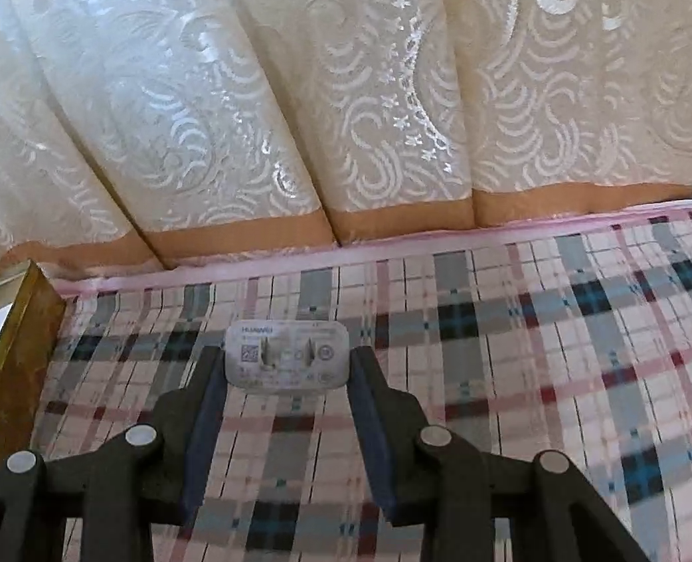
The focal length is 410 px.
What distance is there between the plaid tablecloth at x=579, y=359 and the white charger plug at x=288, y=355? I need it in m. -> 0.159 metres
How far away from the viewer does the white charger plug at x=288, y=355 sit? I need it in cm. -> 11.4 centimetres
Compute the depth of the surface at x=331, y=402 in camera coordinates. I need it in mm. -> 202 millimetres
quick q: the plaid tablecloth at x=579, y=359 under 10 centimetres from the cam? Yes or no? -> no
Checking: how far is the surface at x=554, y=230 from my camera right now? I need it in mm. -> 250 millimetres
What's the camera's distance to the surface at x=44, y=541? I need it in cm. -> 4.6 centimetres
